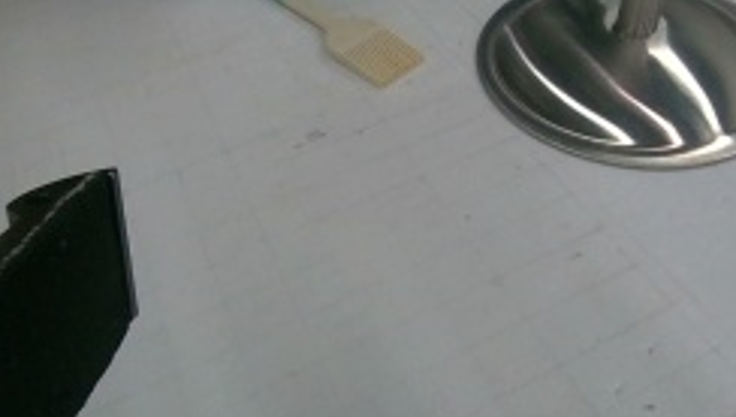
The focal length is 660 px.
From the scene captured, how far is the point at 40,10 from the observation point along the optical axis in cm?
39.9

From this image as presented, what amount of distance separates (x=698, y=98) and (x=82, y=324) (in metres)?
0.281

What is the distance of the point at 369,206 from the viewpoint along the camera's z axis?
0.274 meters

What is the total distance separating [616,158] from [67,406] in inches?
9.67

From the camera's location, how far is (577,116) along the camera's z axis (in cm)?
28.8

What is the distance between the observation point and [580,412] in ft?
0.695

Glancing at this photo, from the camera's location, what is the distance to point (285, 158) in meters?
0.297

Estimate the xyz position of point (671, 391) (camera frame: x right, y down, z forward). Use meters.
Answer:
(0.097, 0.058, 0.213)

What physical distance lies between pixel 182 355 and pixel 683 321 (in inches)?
6.92

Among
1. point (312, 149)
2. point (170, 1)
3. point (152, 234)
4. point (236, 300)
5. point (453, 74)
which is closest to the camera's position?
point (236, 300)

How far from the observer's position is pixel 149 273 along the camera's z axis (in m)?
0.263

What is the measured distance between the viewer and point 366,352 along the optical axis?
0.233m

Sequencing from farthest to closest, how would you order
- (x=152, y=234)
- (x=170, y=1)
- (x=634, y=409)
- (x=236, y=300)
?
(x=170, y=1) → (x=152, y=234) → (x=236, y=300) → (x=634, y=409)

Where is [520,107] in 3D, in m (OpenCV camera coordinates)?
(0.070, -0.047, 0.298)

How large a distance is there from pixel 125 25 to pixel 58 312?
1.125 ft

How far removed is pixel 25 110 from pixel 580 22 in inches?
11.37

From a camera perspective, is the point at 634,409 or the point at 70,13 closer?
the point at 634,409

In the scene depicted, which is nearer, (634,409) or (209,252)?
(634,409)

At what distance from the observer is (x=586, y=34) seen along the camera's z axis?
1.049 feet

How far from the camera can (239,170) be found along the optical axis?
11.61 inches

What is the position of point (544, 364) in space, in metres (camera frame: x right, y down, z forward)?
(0.059, 0.052, 0.223)

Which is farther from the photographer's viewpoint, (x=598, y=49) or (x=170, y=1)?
(x=170, y=1)

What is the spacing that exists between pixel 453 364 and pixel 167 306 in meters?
0.109
